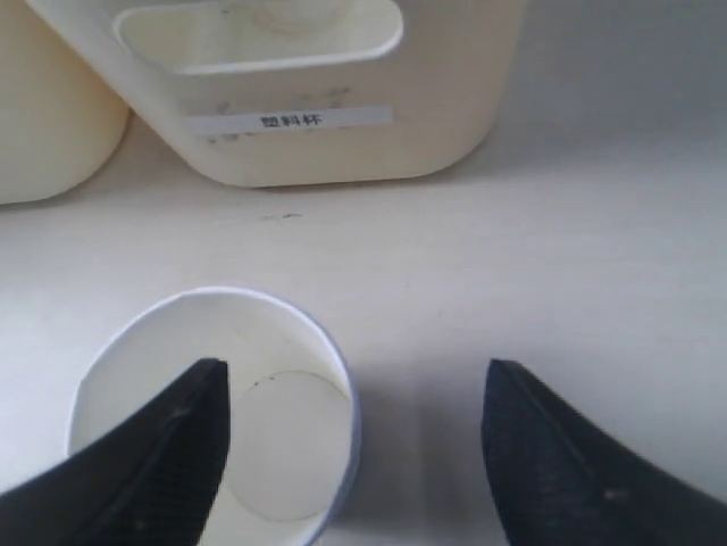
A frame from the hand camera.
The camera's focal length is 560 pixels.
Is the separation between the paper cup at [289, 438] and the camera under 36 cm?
yes
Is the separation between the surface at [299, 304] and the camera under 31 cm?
yes
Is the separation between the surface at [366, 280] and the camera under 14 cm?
no
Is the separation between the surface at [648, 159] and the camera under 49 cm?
yes
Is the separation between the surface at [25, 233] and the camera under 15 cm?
no
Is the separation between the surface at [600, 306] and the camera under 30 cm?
yes
